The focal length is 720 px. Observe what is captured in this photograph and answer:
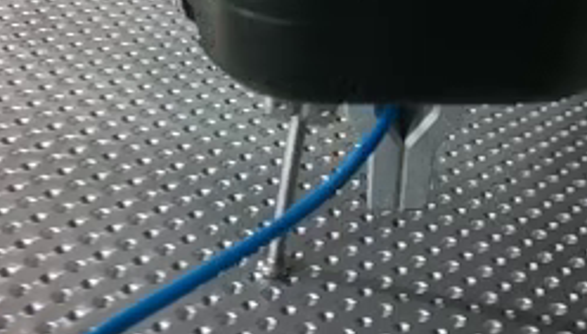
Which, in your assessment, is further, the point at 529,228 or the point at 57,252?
the point at 529,228

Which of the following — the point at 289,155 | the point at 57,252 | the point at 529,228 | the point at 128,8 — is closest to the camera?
the point at 289,155

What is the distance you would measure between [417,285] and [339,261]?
45mm

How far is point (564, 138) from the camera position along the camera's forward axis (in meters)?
0.531

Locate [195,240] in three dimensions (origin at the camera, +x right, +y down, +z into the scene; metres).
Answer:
(-0.054, 0.040, 0.401)

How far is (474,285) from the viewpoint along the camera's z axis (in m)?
0.403

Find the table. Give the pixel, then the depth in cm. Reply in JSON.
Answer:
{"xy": [15, 86], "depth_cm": 49.2}

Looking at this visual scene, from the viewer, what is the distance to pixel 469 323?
37.8 centimetres

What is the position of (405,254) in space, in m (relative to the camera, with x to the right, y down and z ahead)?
(0.065, 0.051, 0.413)

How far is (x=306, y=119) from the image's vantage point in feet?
1.075

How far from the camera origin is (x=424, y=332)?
1.215 ft

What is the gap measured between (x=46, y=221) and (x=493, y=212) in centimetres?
26.6

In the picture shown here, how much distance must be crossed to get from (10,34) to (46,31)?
24 mm

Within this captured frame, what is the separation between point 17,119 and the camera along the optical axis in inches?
18.32

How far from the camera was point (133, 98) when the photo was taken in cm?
49.9

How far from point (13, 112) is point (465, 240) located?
0.295m

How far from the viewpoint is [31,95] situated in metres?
0.486

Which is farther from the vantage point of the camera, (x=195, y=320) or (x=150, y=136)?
(x=150, y=136)
